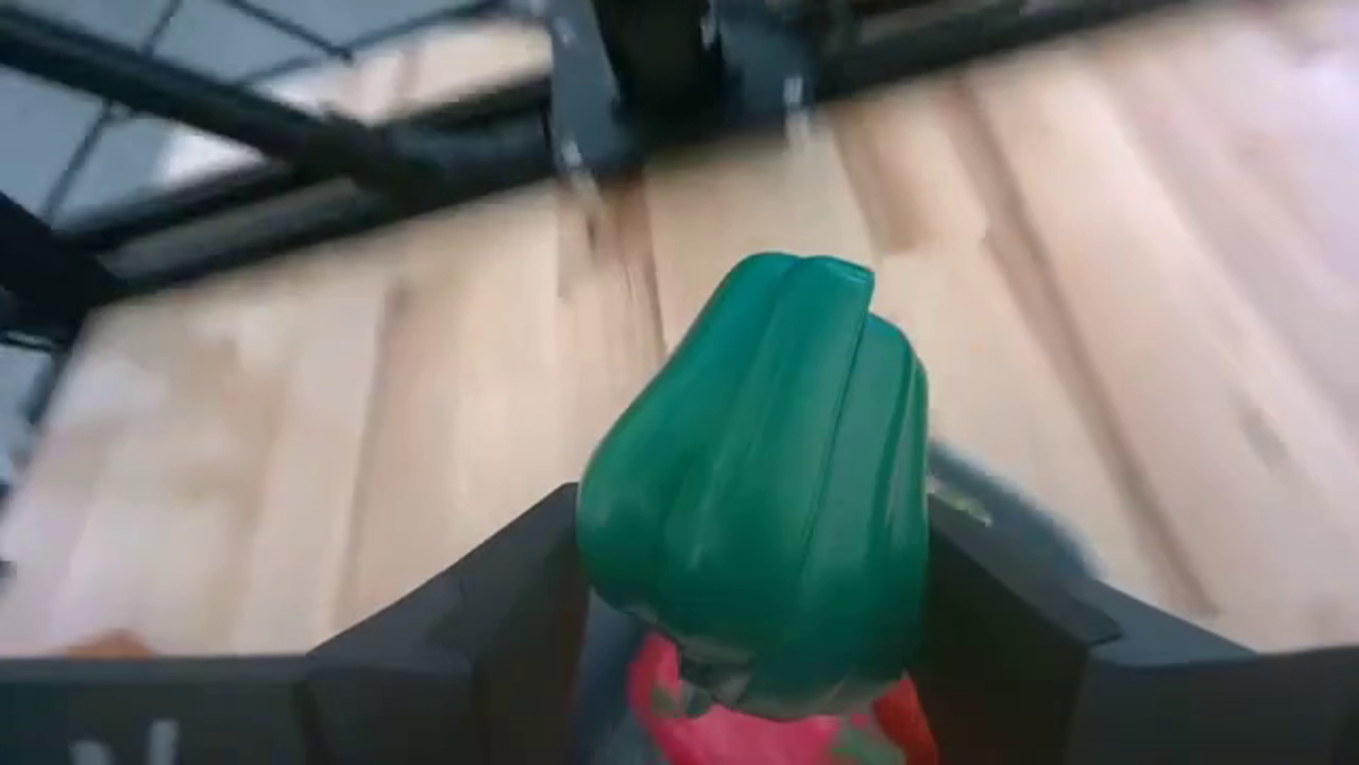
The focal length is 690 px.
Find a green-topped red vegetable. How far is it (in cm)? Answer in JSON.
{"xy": [759, 494], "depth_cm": 7.3}
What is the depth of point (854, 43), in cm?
33.1
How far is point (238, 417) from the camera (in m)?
0.328
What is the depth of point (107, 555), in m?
0.304
